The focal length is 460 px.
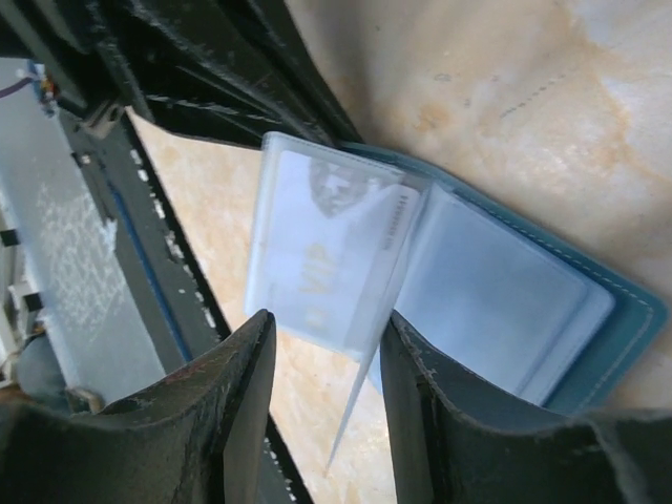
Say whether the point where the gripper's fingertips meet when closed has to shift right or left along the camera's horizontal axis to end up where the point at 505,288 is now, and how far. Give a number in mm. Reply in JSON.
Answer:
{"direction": "right", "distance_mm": 60}

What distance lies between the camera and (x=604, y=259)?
0.132 metres

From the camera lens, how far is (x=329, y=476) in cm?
26.6

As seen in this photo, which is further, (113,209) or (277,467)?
(113,209)

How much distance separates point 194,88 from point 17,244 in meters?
0.766

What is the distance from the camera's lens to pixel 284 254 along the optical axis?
196 mm

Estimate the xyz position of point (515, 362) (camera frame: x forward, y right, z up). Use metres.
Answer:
(0.156, 0.062, -0.038)

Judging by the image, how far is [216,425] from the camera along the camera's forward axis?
7.3cm

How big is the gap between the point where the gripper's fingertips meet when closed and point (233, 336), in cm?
4.0

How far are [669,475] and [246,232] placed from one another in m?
0.250

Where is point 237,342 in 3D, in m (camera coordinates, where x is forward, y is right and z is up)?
(0.109, -0.024, -0.022)

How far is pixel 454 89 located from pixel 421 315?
0.086 metres

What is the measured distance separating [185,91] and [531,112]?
0.117m

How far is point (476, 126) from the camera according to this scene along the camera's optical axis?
0.151 metres

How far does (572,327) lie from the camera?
139mm

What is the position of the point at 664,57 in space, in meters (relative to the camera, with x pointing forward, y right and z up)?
(0.112, 0.082, 0.049)

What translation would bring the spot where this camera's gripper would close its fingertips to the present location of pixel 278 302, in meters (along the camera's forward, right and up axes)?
(0.062, -0.024, -0.002)

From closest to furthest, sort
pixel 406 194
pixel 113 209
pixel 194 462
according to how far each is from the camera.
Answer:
1. pixel 194 462
2. pixel 406 194
3. pixel 113 209

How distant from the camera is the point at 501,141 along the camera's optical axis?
0.481ft

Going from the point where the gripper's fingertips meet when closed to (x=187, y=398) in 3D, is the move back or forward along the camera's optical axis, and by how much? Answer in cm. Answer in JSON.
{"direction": "back", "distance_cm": 7.2}

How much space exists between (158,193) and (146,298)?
10.3 cm

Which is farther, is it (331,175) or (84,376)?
(84,376)

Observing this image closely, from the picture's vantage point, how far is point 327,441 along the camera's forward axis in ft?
0.851

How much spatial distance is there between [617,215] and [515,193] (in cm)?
3.1

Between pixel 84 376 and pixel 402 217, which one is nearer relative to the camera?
pixel 402 217

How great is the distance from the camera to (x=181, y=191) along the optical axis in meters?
0.315

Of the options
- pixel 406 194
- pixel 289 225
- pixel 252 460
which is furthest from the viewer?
pixel 289 225
